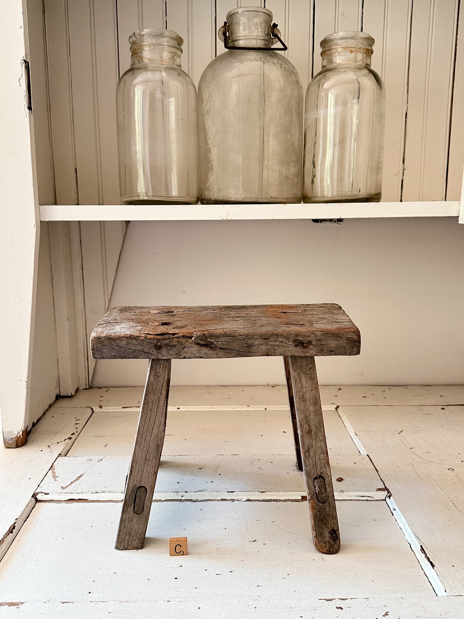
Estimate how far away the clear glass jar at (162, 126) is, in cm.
98.4
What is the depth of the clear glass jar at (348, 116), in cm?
98.2
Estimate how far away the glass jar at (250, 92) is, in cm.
97.4
